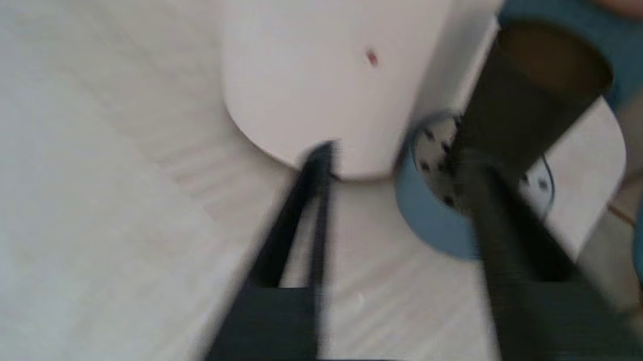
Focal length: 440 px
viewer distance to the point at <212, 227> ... 34cm
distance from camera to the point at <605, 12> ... 108cm
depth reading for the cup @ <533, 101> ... 25cm
